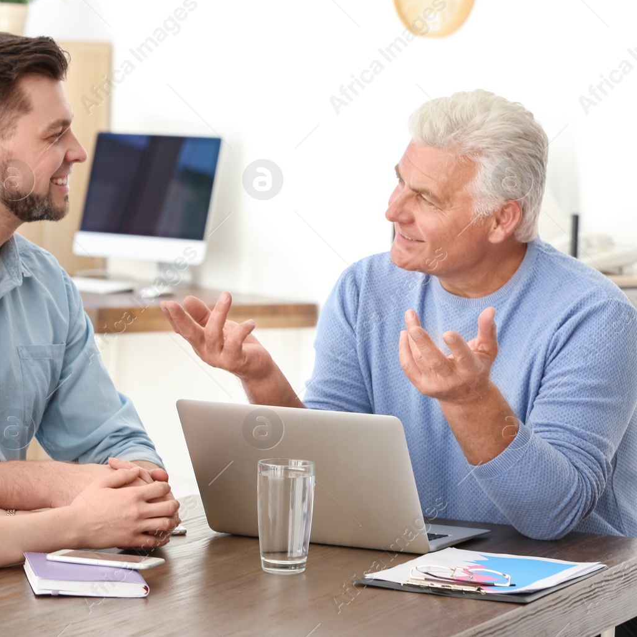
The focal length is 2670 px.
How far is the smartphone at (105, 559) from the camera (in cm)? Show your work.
Edges: (48, 553), (160, 565)
Real size across the view ≈ 12.9 cm
Size in the image = √((160 - 48)² + (565 - 553)²) = 113 px
Distance from the camera = focal length · real size / size in the image = 2670 · 12.9 / 113 = 304.8 cm
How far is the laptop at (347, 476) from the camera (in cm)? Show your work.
Edges: (203, 507), (488, 531)
Real size across the view ≈ 33.7 cm
Size in the image = √((488 - 203)² + (531 - 507)²) = 286 px
Distance from the camera = focal length · real size / size in the image = 2670 · 33.7 / 286 = 314.6 cm
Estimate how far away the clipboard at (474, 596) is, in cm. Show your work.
Edges: (354, 585), (578, 582)
Real size across the view ≈ 24.9 cm
Size in the image = √((578 - 354)² + (585 - 582)²) = 224 px
Distance from the camera = focal length · real size / size in the image = 2670 · 24.9 / 224 = 296.8 cm
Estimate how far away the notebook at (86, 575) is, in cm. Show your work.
Edges: (25, 573), (143, 578)
Real size across the view ≈ 13.1 cm
Size in the image = √((143 - 25)² + (578 - 573)²) = 118 px
Distance from the camera = focal length · real size / size in the image = 2670 · 13.1 / 118 = 296.4 cm
